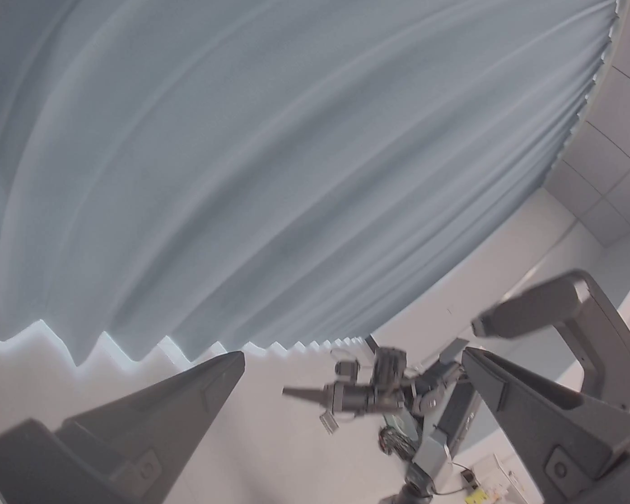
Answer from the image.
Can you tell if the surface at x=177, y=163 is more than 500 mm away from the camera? No
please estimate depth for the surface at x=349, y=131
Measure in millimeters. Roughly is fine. 376
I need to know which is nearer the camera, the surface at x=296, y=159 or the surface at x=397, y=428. surface at x=296, y=159
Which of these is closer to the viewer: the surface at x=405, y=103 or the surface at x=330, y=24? surface at x=330, y=24
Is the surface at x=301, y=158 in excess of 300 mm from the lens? Yes
